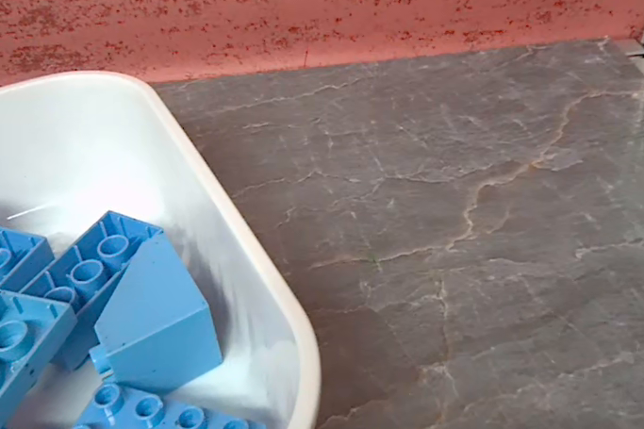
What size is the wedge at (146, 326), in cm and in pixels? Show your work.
Physical size: about 4.4 cm
Opposite edges: (119, 278), (180, 386)
Size in pixels = sqrt((180 - 119)^2 + (386 - 278)^2) = 124 px
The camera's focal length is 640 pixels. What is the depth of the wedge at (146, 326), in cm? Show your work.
Depth = focal length * physical size / size in pixels = 640 * 4.4 / 124 = 22.7 cm
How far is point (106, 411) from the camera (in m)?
0.21
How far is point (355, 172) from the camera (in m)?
0.35
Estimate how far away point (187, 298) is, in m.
0.24
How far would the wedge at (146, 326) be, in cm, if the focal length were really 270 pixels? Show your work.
Depth = focal length * physical size / size in pixels = 270 * 4.4 / 124 = 9.6 cm
